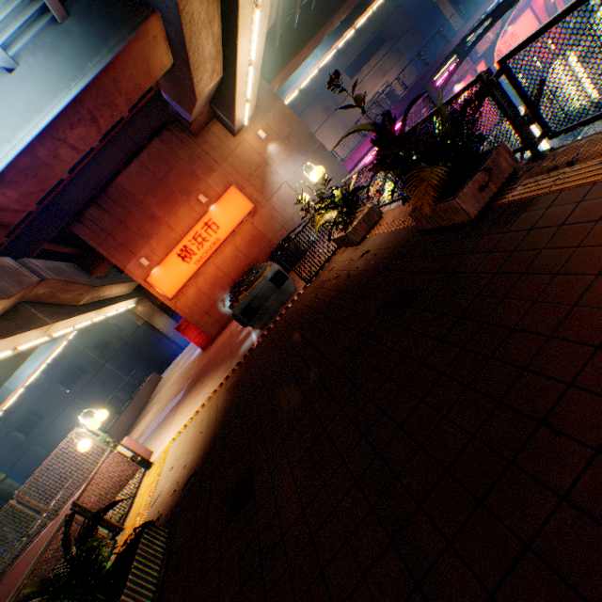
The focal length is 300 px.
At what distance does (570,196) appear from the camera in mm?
2914

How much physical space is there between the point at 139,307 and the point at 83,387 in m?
18.8

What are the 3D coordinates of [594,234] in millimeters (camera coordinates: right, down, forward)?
(2344, -529, 2400)

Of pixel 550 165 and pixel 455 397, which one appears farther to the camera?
pixel 550 165

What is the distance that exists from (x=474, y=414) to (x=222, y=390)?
6.86 metres

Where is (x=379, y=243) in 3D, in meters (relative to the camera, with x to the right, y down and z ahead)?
(1.66, -1.22, 6.35)

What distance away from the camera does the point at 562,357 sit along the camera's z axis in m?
1.95

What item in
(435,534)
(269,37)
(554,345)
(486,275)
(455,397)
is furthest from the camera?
(269,37)

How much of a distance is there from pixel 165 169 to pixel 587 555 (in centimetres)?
1787

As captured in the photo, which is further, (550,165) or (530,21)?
(530,21)

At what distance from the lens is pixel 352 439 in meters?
2.92

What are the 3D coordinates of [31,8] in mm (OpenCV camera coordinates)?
(-6278, -6804, 7012)

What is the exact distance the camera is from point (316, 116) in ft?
135

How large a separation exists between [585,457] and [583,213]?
2.17m

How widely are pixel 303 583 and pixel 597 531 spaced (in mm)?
1943

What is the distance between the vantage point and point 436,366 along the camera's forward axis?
2730 mm

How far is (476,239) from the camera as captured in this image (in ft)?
12.0

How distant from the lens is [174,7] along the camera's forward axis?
285 inches

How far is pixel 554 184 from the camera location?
319 centimetres

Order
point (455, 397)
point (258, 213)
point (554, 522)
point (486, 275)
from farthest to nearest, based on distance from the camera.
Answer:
point (258, 213)
point (486, 275)
point (455, 397)
point (554, 522)

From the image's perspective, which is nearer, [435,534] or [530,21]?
[435,534]

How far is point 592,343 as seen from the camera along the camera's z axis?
1.87 metres

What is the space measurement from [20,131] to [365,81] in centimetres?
4651
